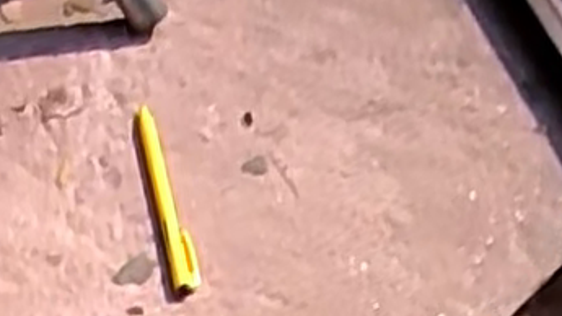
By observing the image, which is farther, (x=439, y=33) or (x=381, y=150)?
(x=439, y=33)

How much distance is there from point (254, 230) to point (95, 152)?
101 millimetres

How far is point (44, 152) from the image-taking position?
2.029ft

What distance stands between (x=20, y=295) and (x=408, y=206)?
0.721 feet

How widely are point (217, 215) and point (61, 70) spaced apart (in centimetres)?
13.5

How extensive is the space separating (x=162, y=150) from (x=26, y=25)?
5.09 inches

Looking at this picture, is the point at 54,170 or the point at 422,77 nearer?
the point at 54,170

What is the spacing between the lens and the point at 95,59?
668mm

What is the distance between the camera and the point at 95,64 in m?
0.666

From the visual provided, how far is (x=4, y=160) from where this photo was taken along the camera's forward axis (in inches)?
24.04

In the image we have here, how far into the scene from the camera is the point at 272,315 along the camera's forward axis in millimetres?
571

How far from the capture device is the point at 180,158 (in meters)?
0.631

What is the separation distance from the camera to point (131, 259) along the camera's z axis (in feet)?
1.898

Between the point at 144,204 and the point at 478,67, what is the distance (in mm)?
236

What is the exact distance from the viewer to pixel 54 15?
69.0 cm

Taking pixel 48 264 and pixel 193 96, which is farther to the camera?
pixel 193 96

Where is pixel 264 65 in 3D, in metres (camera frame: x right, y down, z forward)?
(-0.010, -0.056, 0.687)

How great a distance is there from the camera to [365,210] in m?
0.626

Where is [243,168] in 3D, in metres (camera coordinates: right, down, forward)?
(-0.021, 0.006, 0.634)

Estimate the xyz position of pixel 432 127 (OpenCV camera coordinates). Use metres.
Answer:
(0.088, -0.017, 0.672)

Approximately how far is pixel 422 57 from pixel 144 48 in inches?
6.76

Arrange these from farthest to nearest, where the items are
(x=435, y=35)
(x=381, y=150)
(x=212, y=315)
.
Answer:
1. (x=435, y=35)
2. (x=381, y=150)
3. (x=212, y=315)

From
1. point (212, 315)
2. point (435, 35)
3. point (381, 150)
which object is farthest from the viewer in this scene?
point (435, 35)
